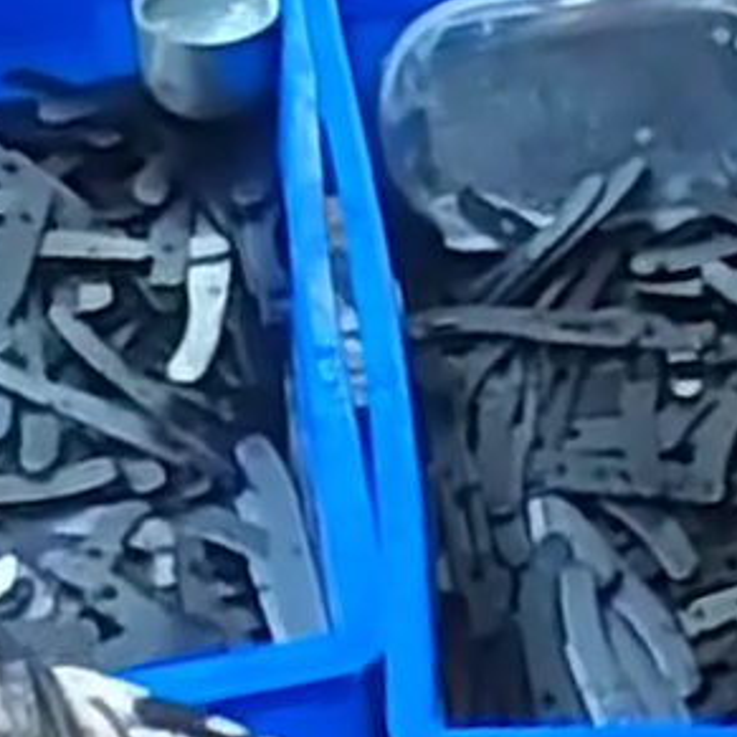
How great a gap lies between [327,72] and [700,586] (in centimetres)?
25.2

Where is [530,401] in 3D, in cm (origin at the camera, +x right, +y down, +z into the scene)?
(6.5, 1.3, 74.8)

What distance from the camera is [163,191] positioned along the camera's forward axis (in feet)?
2.675

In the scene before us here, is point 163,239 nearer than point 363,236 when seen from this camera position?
No

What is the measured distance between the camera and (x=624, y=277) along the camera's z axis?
77.8 cm

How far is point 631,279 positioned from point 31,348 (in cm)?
24.7

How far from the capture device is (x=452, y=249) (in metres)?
0.804

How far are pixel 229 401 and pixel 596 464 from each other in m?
0.146

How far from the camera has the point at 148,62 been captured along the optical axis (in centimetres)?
82.3

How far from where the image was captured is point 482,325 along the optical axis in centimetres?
76.0

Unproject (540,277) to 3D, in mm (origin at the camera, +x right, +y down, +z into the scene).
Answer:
(73, -39, 788)

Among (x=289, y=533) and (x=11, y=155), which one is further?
(x=11, y=155)

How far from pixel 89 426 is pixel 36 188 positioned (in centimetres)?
12.1

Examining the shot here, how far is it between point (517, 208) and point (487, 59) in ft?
0.223

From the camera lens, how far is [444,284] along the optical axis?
0.807 m

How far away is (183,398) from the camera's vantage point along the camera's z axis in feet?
2.423

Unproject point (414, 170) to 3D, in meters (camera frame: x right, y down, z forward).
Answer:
(0.020, -0.085, 0.799)

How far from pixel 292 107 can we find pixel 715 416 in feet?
0.688

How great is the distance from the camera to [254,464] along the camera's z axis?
72.0 cm

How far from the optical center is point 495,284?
79.0 cm
